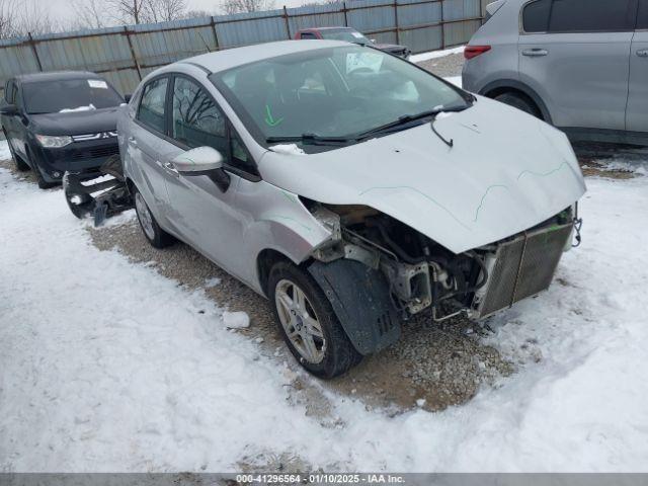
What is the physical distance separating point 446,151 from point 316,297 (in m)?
1.08

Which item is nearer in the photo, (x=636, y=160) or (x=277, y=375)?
(x=277, y=375)

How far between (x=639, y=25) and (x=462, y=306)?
3.87m

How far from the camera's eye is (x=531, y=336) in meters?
3.07

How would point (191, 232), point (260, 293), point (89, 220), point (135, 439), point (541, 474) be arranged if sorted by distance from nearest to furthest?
point (541, 474)
point (135, 439)
point (260, 293)
point (191, 232)
point (89, 220)

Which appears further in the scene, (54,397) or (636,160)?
(636,160)

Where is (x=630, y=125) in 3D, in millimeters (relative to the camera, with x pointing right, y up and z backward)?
(2960, 1140, -5027)

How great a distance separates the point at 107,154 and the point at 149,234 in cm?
375

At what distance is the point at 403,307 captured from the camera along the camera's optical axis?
276 cm

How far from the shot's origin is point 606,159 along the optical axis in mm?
5711

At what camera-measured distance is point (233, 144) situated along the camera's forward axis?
318 cm

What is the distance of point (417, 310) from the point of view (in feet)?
8.91

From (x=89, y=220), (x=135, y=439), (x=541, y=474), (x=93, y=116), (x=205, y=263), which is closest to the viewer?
(x=541, y=474)

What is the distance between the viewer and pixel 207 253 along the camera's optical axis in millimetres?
3945

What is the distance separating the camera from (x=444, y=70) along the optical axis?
50.1 ft

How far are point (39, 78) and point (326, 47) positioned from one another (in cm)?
745

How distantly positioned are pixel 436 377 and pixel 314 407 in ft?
2.33

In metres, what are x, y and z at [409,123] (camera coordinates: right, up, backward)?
(0.53, 0.75, -3.24)

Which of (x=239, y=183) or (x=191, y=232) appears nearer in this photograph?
(x=239, y=183)

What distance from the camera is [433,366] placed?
3.03 m

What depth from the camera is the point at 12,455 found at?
2.89 metres

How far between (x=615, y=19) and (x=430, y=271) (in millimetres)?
4037

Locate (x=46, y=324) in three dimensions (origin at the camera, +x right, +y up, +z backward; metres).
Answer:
(-2.22, -0.65, -4.16)
